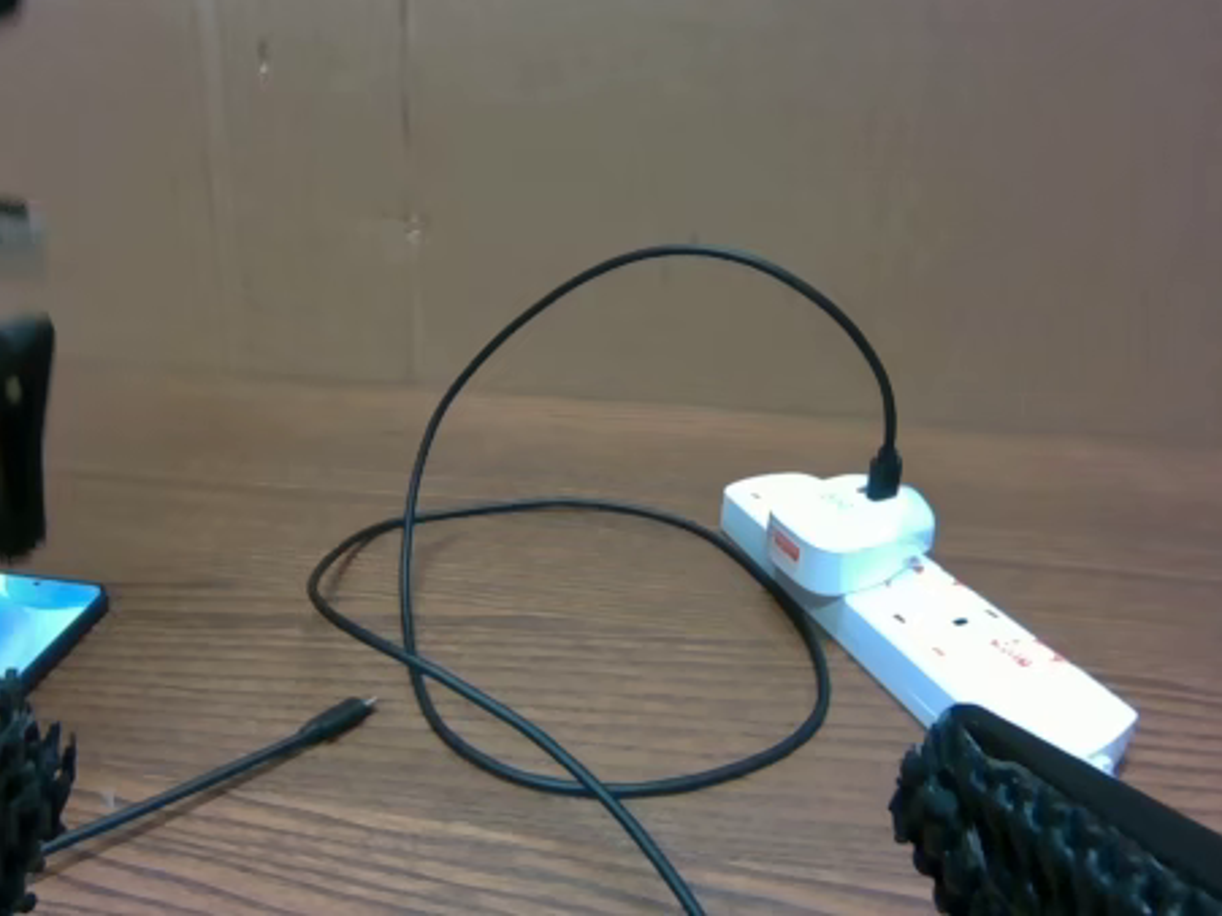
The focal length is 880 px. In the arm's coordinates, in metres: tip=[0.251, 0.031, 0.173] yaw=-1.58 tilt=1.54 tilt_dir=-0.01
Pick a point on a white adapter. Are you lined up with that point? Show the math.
White adapter: at (841, 546)
Spot straight below the gripper: below the image
Offset right in the image ~ 0.142 m
Offset up in the image ~ 0.239 m
Image right, in the arm's axes = (cos(yaw), sin(yaw)) = (cos(-1.58), sin(-1.58)) = (-0.009, -1.000)
Image up, in the arm's axes = (-sin(yaw), cos(yaw)) = (1.000, -0.009)
Move = offset right * image right + offset up * image up = 0.142 * (-0.009, -1.000) + 0.239 * (1.000, -0.009) = (0.238, -0.144) m
Target = tip + move = (0.251, 0.031) + (0.238, -0.144) = (0.489, -0.113) m
Length of the move = sqrt(0.238**2 + (-0.144)**2) = 0.278 m
Lined up (within 0.02 m)? 0.278 >= 0.02, so no
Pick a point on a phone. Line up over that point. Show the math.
Phone: at (9, 619)
Spot straight below the gripper: below the image
Offset right in the image ~ -0.221 m
Offset up in the image ~ 0.242 m
Image right, in the arm's axes = (cos(yaw), sin(yaw)) = (cos(-1.58), sin(-1.58)) = (-0.009, -1.000)
Image up, in the arm's axes = (-sin(yaw), cos(yaw)) = (1.000, -0.009)
Move = offset right * image right + offset up * image up = -0.221 * (-0.009, -1.000) + 0.242 * (1.000, -0.009) = (0.244, 0.219) m
Target = tip + move = (0.251, 0.031) + (0.244, 0.219) = (0.495, 0.250) m
Length of the move = sqrt(0.244**2 + 0.219**2) = 0.328 m
Lined up before moving (within 0.02 m)? 0.328 >= 0.02, so no
